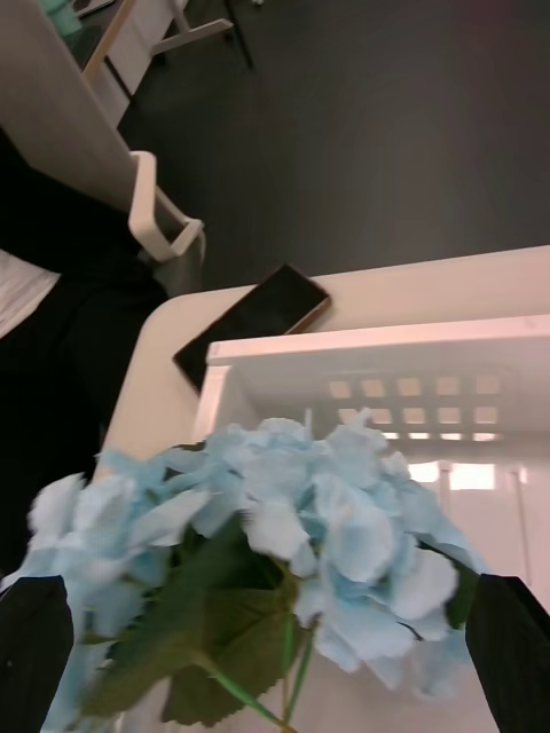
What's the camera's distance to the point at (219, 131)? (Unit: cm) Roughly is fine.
221 centimeters.
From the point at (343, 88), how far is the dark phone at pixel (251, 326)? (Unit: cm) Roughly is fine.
199 centimeters.
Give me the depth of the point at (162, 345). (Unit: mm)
522 millimeters.
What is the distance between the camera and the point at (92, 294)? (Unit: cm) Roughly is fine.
78 centimeters.
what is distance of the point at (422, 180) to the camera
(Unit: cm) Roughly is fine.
155 centimeters.
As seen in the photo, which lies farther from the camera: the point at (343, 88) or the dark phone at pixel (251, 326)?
The point at (343, 88).
